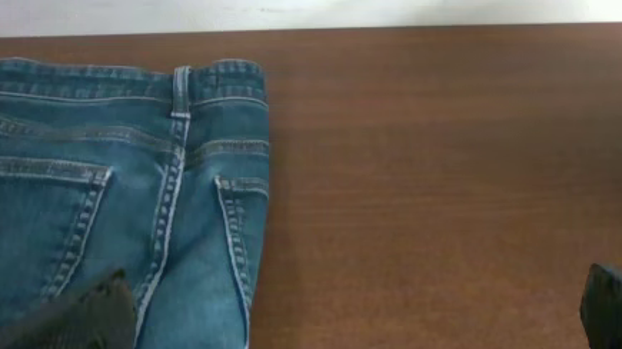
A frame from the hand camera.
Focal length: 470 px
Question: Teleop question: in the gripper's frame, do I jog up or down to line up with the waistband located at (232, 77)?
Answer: down

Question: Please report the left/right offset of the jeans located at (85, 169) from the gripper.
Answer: left 18.2 centimeters

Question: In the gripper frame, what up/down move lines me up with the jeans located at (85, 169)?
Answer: down 8.6 centimeters

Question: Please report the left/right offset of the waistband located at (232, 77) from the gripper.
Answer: left 10.9 centimeters

